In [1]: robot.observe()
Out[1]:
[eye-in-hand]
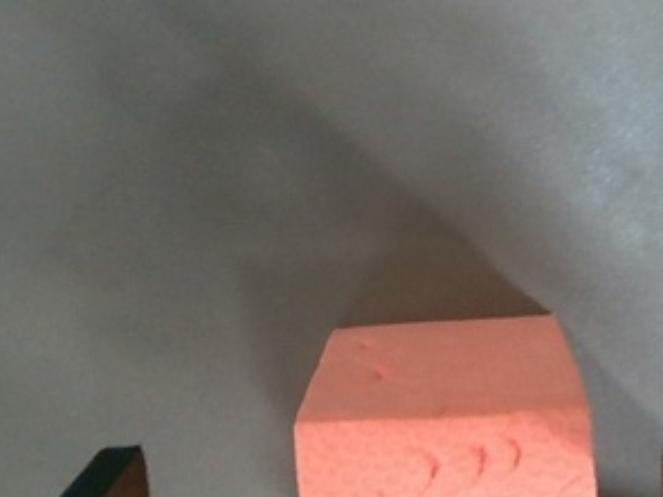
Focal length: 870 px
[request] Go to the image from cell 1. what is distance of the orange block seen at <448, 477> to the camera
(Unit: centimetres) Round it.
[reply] 17
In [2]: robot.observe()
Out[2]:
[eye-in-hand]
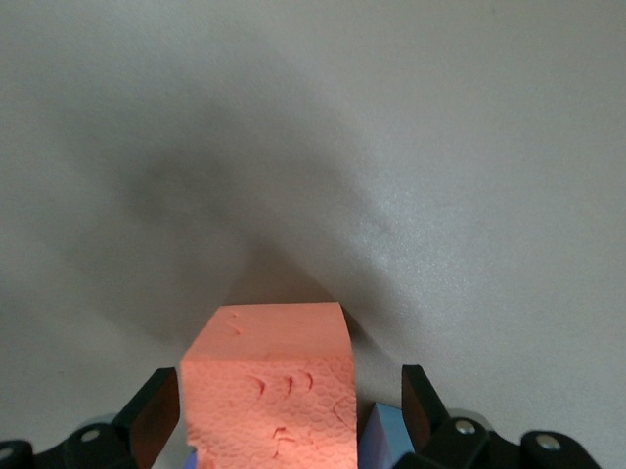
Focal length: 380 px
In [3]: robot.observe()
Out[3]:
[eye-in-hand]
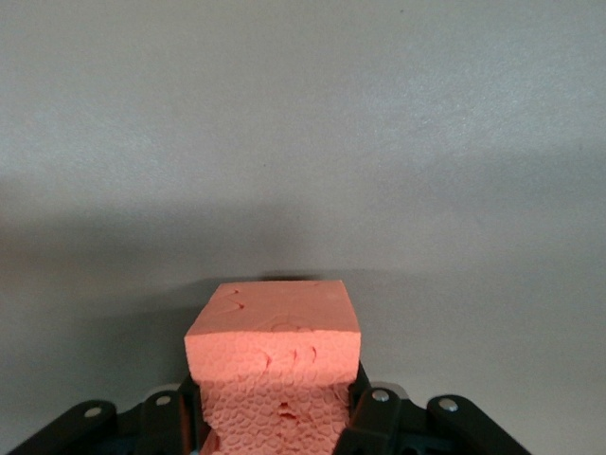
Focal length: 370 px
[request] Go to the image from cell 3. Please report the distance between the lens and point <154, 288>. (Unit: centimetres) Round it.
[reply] 21
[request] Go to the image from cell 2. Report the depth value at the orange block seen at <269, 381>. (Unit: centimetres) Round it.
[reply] 12
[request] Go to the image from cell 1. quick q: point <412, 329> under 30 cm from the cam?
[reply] Yep.
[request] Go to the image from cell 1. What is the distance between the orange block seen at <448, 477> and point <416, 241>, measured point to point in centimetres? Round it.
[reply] 7
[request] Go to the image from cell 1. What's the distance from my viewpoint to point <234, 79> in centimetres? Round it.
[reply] 22
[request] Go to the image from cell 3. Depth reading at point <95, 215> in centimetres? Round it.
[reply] 21
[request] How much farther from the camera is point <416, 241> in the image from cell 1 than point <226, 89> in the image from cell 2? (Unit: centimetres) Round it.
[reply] 6
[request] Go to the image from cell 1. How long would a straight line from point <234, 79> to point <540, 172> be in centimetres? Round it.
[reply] 8
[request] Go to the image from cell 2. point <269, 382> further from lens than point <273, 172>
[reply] Nope.
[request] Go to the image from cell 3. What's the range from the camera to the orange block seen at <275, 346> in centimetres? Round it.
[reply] 12
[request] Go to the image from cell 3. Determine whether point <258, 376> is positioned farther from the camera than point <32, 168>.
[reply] Nope.
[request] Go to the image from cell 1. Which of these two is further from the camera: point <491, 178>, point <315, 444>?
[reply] point <491, 178>
